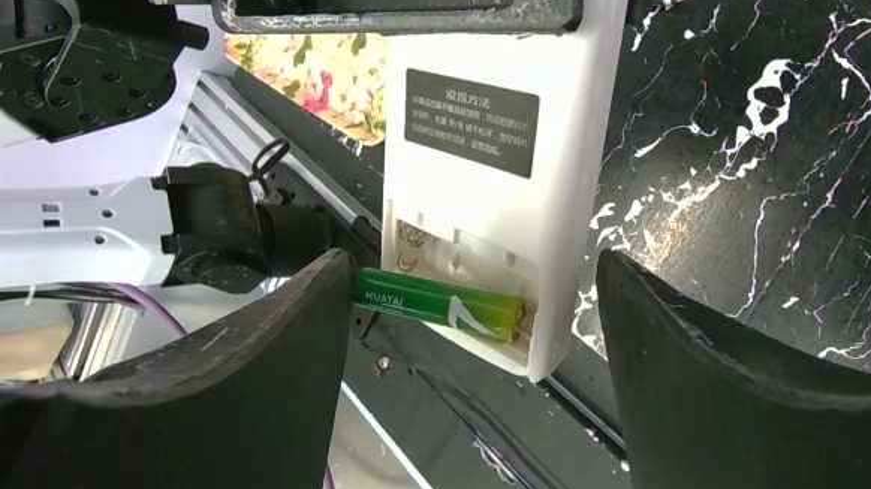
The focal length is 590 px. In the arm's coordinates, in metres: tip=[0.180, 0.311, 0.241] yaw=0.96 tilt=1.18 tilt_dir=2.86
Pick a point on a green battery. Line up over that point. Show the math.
Green battery: at (467, 310)
Where the gripper would land: (477, 266)
Gap right in the image ≈ 0.005 m
Gap up in the image ≈ -0.011 m
Image right, in the arm's axes = (cos(yaw), sin(yaw)) = (cos(0.96), sin(0.96)) = (0.574, 0.819)
Image up, in the arm's axes = (-sin(yaw), cos(yaw)) = (-0.819, 0.574)
Move = gap right × image right + gap up × image up = 0.005 × (0.574, 0.819) + (-0.011) × (-0.819, 0.574) = (0.012, -0.002) m
Goal = tip + move = (0.180, 0.311) + (0.012, -0.002) = (0.192, 0.309) m
Length of the move = √(0.012² + (-0.002)²) = 0.012 m
Lined up already (within 0.02 m)? 0.012 < 0.02, so yes
